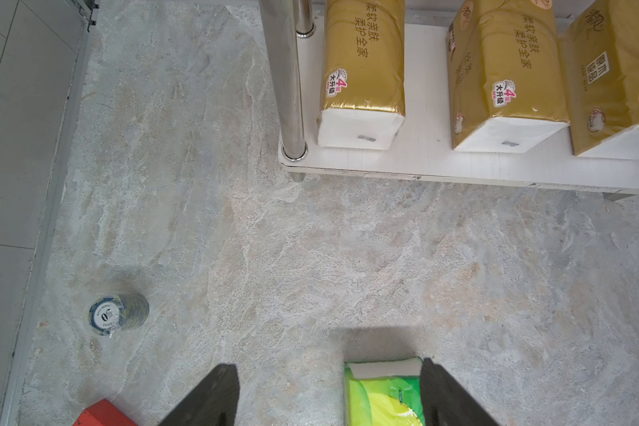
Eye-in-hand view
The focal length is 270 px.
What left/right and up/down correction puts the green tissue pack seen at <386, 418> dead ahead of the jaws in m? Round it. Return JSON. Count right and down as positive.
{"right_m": 0.05, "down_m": 0.19}
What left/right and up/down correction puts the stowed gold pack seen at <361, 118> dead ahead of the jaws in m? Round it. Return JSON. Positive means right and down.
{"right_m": 0.03, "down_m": -0.05}
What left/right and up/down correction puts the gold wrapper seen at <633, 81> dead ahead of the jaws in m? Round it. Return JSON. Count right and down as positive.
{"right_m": 0.29, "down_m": -0.08}
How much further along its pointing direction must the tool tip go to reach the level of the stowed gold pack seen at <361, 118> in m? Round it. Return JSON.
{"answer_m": 0.21}
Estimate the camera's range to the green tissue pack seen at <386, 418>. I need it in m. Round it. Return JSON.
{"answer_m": 0.26}
